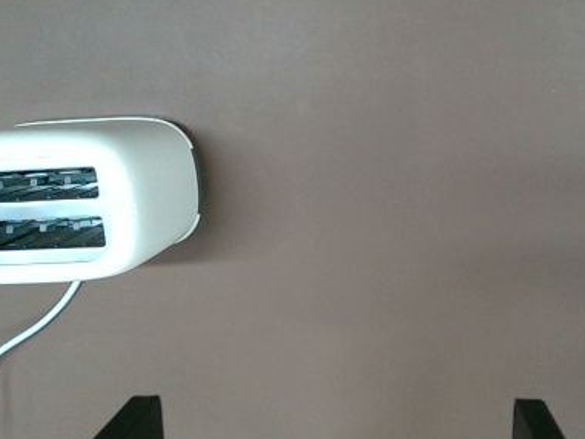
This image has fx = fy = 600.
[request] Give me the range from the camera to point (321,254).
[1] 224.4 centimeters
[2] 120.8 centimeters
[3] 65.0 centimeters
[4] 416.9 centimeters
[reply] [3] 65.0 centimeters
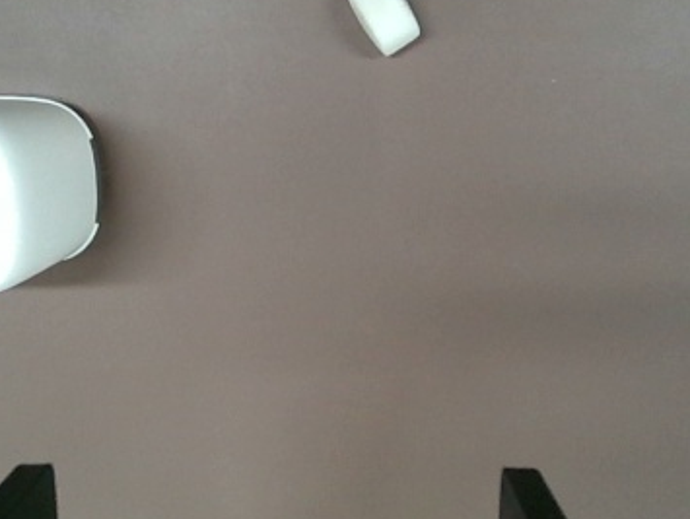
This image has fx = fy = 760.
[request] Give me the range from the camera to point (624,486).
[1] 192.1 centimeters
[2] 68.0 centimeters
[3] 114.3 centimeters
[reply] [2] 68.0 centimeters
